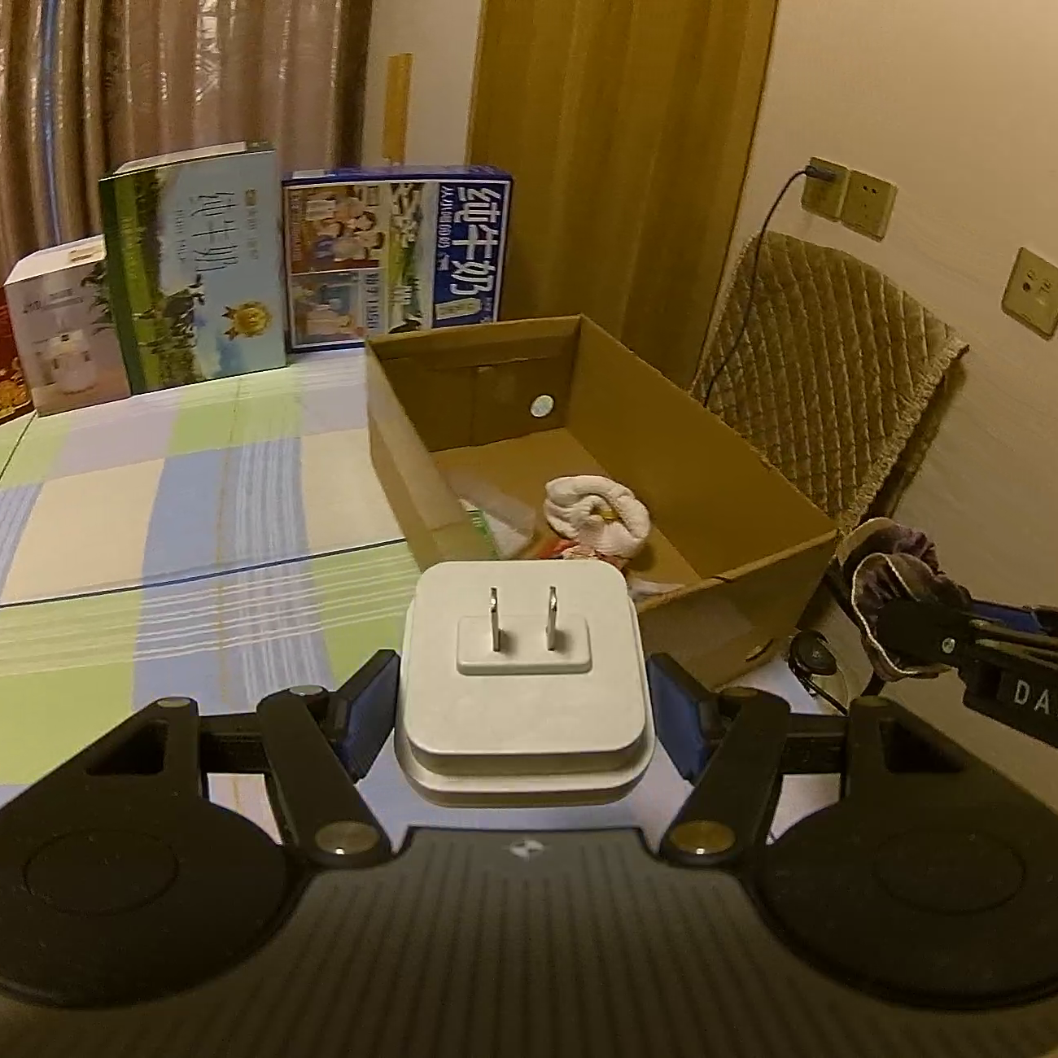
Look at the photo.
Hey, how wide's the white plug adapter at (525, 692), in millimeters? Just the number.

52

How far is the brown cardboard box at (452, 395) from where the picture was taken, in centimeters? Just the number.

54.3

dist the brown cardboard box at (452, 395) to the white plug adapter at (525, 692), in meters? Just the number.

0.449

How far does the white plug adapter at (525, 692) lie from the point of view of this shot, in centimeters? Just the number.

12.3

